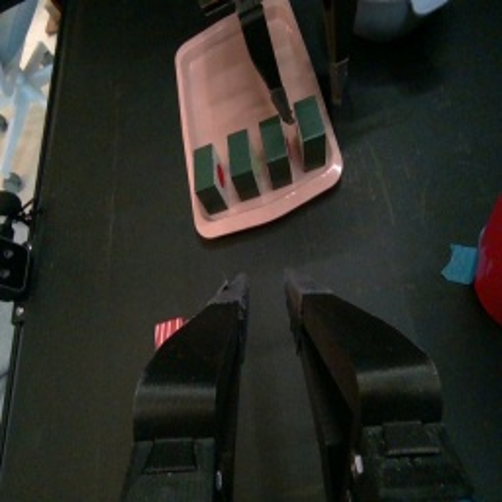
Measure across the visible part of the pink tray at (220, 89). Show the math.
True size ≈ 22.3 cm
Edges: (215, 25), (276, 215)
Size in pixels = √((276 − 215)² + (215 − 25)²) = 200 px
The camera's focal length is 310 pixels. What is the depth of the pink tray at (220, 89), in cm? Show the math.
Distance = focal length × true size ÷ size in pixels = 310 × 22.3 ÷ 200 = 34.6 cm
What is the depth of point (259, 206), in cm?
29.9
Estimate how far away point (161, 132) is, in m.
0.375
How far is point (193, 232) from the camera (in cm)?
31.9
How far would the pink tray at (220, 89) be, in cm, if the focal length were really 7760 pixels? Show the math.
Distance = focal length × true size ÷ size in pixels = 7760 × 22.3 ÷ 200 = 865.2 cm
